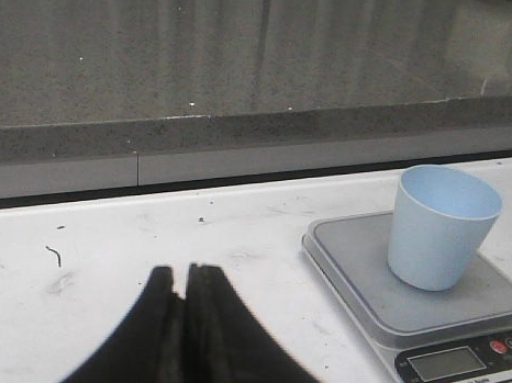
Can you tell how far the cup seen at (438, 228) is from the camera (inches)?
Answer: About 15.7 in.
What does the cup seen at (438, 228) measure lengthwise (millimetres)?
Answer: About 101 mm, I think.
